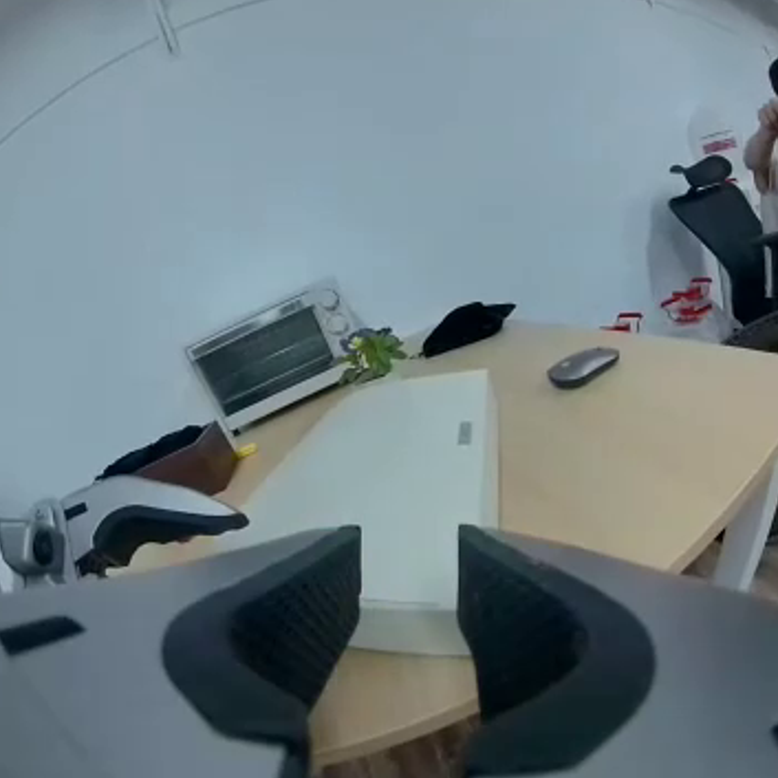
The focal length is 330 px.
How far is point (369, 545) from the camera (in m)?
0.20
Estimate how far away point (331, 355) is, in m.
0.82
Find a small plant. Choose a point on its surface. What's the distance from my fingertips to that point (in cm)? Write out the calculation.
Where the fingertips would meet: pixel (386, 523), depth ≈ 10.7 cm
Small plant: pixel (371, 351), depth ≈ 52.6 cm
Ahead = object depth - fingertip depth = 52.6 - 10.7 = 41.9 cm
Right of the fingertips ≈ -5.0 cm
Down from the fingertips ≈ -7.7 cm
Total distance = sqrt(ahead^2 + right^2 + down^2) = sqrt(41.9^2 + (-5.0)^2 + (-7.7)^2) = 42.9 cm
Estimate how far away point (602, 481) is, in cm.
24.4
